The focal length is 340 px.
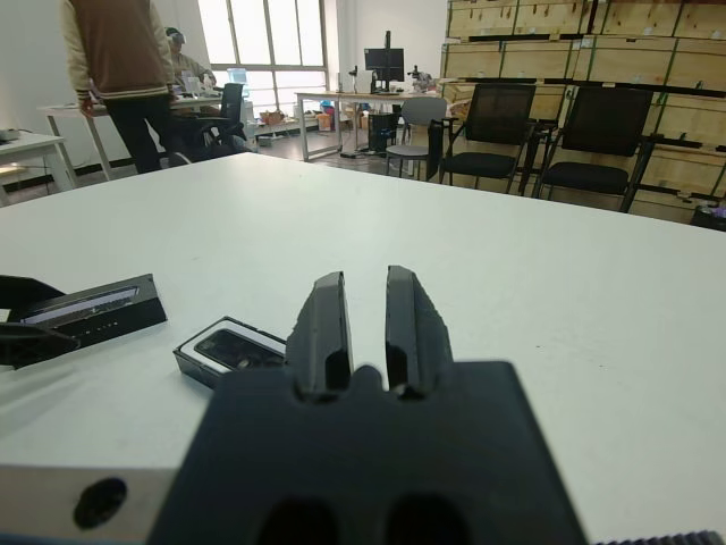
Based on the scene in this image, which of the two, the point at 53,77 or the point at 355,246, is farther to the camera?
the point at 53,77

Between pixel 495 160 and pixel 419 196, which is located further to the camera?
pixel 495 160

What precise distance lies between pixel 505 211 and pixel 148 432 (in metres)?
0.54

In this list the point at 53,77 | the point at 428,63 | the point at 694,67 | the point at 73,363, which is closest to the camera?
the point at 73,363

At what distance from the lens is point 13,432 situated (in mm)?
209

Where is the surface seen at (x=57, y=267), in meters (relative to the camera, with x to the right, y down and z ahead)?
(-0.373, -0.028, 0.389)

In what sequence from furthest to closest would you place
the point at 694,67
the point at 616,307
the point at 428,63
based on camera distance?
the point at 428,63 > the point at 694,67 > the point at 616,307

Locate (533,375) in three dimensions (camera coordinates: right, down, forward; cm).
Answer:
(12.1, 6.4, 25.5)

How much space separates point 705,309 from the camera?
32.7cm

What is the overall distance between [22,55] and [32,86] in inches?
9.32

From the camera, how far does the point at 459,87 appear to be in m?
2.67

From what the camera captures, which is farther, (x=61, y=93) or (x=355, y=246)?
(x=61, y=93)

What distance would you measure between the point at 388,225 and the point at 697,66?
2.62 meters

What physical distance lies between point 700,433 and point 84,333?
459 millimetres

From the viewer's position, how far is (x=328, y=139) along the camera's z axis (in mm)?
4154

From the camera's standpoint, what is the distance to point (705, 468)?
19.3cm

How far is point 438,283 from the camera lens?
0.36m

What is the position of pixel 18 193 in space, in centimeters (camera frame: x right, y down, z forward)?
(-295.8, -81.0, 269.5)

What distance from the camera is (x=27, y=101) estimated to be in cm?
256.1

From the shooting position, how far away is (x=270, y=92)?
433.4cm

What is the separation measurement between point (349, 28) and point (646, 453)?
5.47 m

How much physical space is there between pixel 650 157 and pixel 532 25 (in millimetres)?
1210

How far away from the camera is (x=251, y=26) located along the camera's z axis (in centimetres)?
388.7
